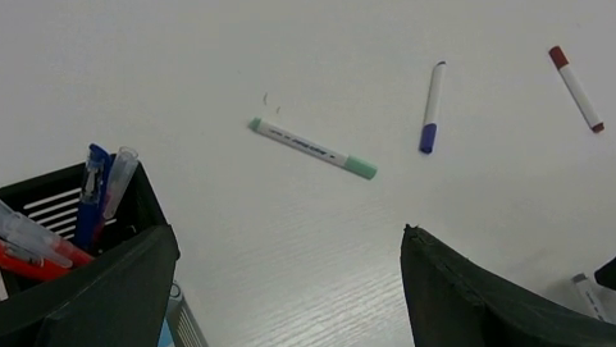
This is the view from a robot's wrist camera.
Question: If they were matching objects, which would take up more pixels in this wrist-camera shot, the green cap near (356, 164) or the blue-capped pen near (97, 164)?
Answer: the blue-capped pen

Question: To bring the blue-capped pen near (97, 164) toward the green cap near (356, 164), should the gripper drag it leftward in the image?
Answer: no

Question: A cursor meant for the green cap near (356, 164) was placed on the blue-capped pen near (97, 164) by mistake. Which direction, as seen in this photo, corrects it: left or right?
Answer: right

